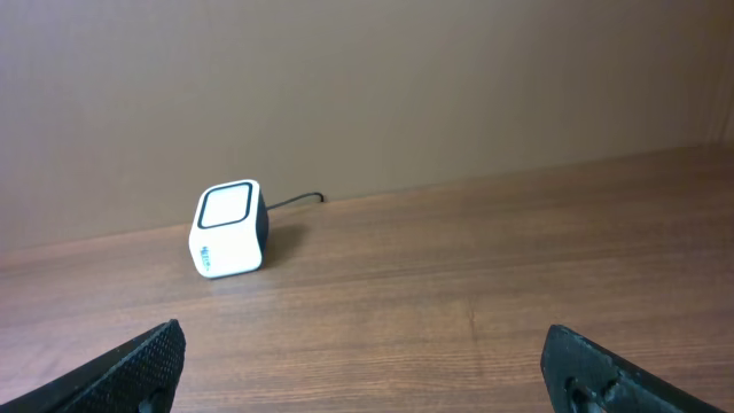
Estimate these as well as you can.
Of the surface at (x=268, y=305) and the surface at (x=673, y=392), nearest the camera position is the surface at (x=673, y=392).
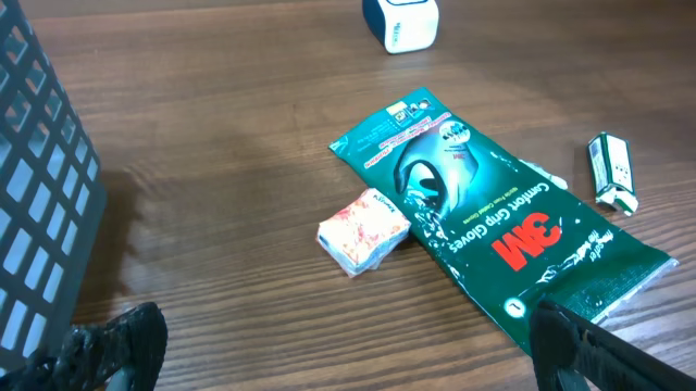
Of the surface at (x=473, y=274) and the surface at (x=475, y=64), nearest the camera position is the surface at (x=473, y=274).
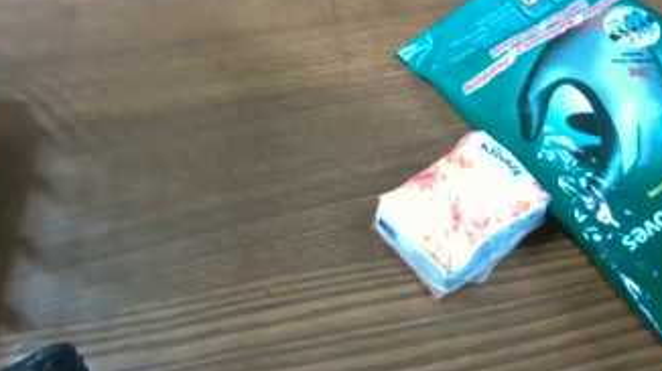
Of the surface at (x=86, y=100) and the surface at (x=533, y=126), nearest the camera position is the surface at (x=533, y=126).
